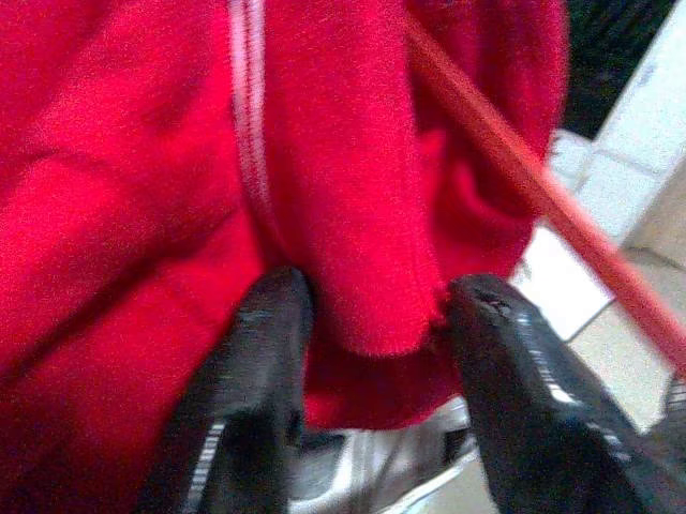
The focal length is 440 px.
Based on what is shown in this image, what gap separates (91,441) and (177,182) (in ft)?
0.168

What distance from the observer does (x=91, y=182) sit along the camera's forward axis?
0.072 meters

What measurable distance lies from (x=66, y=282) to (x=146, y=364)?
24 mm

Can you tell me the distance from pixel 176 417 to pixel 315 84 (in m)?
0.066

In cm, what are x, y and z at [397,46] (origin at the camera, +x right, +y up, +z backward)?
(1.0, 4.2, -8.6)

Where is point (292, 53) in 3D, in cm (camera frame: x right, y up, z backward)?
(-1.1, 4.1, -8.7)

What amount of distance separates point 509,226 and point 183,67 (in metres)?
0.087

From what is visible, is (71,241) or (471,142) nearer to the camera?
(71,241)

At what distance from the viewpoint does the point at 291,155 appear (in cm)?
9.1

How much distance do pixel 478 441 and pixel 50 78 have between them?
9.8 centimetres

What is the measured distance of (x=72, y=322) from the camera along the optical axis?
0.076m

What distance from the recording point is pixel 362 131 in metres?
0.087

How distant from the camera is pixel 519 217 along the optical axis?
11.5cm

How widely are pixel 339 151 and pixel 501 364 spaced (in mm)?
50

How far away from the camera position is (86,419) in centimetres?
8.0

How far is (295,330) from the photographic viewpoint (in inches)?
3.04

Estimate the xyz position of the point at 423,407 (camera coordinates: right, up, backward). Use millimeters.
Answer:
(19, -37, -109)

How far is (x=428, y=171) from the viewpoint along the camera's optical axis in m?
0.115

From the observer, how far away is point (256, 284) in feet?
0.289

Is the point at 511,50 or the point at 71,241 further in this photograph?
the point at 511,50
